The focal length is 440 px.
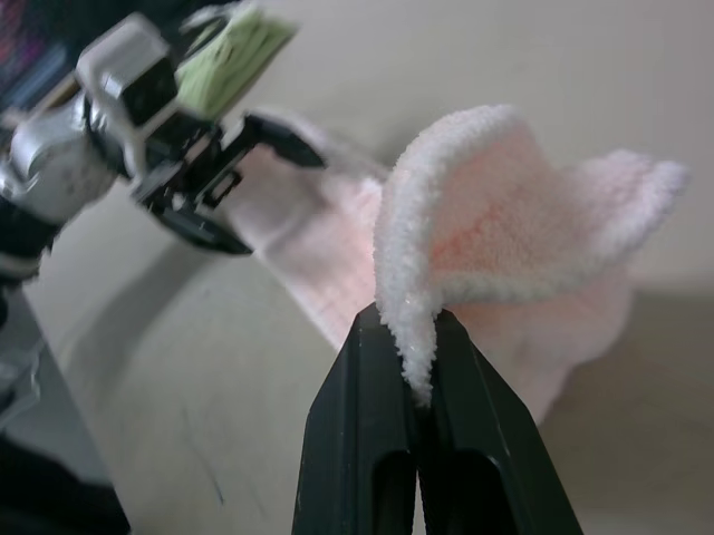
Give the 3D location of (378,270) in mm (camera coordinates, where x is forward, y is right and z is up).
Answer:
(76, 5, 0)

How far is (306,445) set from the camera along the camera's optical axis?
0.200ft

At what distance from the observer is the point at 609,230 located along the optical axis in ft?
0.33

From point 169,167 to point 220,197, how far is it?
0.04 meters

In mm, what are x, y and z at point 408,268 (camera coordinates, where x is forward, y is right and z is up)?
(72, 9, 0)

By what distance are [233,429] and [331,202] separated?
16.7cm

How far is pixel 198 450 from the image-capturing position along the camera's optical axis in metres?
0.27

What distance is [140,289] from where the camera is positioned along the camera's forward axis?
1.290 feet

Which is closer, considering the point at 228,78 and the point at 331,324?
the point at 331,324

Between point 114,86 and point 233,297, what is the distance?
15.6 centimetres

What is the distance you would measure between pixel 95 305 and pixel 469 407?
43.8 cm

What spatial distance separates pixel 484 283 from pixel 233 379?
23.7 centimetres

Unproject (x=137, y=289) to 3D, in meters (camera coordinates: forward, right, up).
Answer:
(0.395, -0.192, -0.020)

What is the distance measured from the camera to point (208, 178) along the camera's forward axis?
303 mm

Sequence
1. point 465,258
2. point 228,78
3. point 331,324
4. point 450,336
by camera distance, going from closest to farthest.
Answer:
point 450,336 → point 465,258 → point 331,324 → point 228,78

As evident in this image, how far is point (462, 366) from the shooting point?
0.07 metres

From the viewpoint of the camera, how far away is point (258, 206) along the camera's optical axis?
0.36 metres

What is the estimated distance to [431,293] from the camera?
73 millimetres

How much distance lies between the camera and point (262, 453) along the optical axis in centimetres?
25.0

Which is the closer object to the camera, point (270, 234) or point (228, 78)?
point (270, 234)

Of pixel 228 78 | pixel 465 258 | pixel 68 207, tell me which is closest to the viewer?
pixel 465 258

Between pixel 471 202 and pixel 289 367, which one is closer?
pixel 471 202
